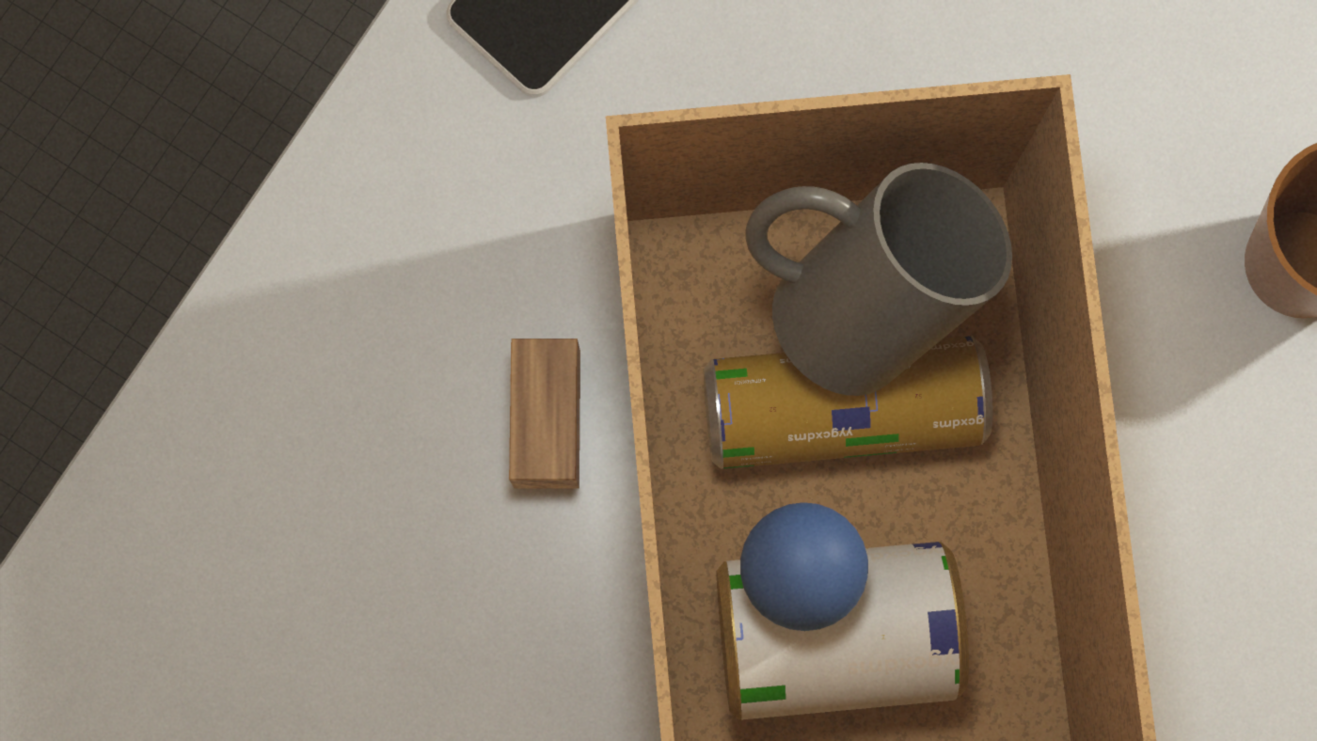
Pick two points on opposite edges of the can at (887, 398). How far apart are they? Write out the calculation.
Physical size ~ 13.4 cm
Opposite edges: (706, 415), (991, 389)
Size in the image = sqrt((991 - 706)**2 + (415 - 389)**2) = 286 px
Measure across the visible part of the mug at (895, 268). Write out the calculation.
Physical size ~ 11.4 cm
Opposite edges: (772, 309), (1008, 232)
Size in the image = sqrt((1008 - 772)**2 + (309 - 232)**2) = 248 px
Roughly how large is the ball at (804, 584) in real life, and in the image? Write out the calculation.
Physical size ~ 5.6 cm
Opposite edges: (804, 502), (804, 630)
Size in the image = 630 - 502 = 128 px
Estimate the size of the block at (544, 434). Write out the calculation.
Physical size ~ 7.2 cm
Opposite edges: (543, 488), (546, 339)
Size in the image = sqrt((546 - 543)**2 + (488 - 339)**2) = 149 px
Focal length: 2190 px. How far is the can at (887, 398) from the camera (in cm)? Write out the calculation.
Depth = focal length * physical size / size in the image = 2190 * 13.4 / 286 = 102.6 cm
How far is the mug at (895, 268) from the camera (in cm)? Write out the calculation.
Depth = focal length * physical size / size in the image = 2190 * 11.4 / 248 = 100.7 cm
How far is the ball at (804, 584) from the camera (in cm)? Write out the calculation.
Depth = focal length * physical size / size in the image = 2190 * 5.6 / 128 = 95.8 cm
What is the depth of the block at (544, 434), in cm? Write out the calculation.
Depth = focal length * physical size / size in the image = 2190 * 7.2 / 149 = 105.8 cm
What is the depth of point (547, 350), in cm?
105.5
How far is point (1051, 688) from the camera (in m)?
1.056
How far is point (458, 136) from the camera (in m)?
1.111
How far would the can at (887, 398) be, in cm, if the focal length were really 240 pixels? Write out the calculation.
Depth = focal length * physical size / size in the image = 240 * 13.4 / 286 = 11.2 cm
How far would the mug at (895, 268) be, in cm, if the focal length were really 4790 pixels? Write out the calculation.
Depth = focal length * physical size / size in the image = 4790 * 11.4 / 248 = 220.2 cm
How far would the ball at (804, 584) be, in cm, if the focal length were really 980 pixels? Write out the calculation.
Depth = focal length * physical size / size in the image = 980 * 5.6 / 128 = 42.9 cm
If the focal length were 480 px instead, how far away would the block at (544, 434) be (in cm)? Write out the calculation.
Depth = focal length * physical size / size in the image = 480 * 7.2 / 149 = 23.2 cm
